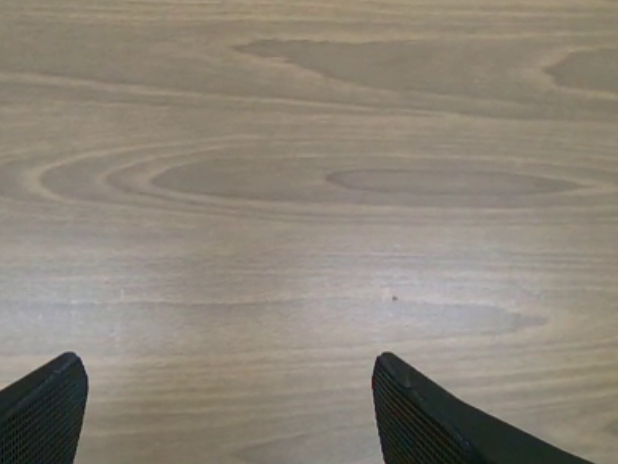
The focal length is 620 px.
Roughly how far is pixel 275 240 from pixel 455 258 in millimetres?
104

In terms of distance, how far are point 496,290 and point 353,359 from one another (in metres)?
0.095

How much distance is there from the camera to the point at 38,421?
112mm

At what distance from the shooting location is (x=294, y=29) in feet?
1.191

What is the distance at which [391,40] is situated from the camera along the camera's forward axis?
14.84 inches

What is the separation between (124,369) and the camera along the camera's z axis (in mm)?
306

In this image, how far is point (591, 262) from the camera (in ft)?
1.258

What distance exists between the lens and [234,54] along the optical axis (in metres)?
0.352

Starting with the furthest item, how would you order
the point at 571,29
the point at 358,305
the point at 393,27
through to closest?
the point at 571,29 > the point at 393,27 > the point at 358,305

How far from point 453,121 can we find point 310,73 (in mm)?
88

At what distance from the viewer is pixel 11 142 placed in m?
0.313

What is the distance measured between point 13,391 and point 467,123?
12.62 inches

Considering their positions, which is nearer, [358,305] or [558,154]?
[358,305]

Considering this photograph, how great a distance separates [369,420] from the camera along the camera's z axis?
0.332 metres

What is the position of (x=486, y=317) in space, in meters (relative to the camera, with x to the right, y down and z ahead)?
(0.100, 0.049, 0.360)

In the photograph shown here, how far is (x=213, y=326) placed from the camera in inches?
12.64

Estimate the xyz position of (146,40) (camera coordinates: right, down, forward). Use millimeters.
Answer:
(-88, -104, 341)

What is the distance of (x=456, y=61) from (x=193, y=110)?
0.524 feet

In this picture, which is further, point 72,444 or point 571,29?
point 571,29

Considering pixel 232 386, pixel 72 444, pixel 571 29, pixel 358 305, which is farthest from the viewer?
pixel 571 29

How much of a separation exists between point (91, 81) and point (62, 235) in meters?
0.084

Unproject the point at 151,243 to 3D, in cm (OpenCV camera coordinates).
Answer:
(-8.3, 0.6, 32.1)
